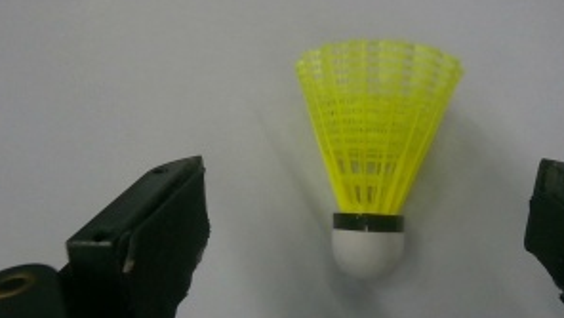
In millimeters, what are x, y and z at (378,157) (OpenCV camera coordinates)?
(33, -1, 139)

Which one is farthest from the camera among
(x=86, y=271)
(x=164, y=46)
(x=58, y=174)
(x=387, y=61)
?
(x=164, y=46)

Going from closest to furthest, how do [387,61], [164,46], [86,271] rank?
[86,271]
[387,61]
[164,46]

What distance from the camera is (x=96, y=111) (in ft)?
0.662

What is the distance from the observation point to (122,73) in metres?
0.208

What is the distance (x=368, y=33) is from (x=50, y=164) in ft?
0.523

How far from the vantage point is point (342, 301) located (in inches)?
6.20

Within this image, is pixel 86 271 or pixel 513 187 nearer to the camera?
pixel 86 271

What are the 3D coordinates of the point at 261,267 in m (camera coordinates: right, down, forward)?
(-0.007, 0.043, 0.166)

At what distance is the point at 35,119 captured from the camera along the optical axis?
0.666 ft

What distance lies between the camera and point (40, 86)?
0.689ft

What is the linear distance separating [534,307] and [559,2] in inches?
6.05

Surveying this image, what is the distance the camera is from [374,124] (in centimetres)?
13.9

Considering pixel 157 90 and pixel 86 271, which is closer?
pixel 86 271

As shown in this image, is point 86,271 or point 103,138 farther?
point 103,138

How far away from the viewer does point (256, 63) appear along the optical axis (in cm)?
20.3

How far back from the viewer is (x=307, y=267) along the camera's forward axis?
0.538 feet

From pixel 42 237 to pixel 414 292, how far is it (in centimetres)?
15.3

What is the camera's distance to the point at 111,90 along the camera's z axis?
20.5 centimetres

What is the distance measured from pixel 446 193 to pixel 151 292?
13.2 cm

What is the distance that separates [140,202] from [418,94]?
0.318ft

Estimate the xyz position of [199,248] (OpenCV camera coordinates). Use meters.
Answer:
(-0.018, 0.019, 0.092)

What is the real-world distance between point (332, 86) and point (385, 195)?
0.138 feet
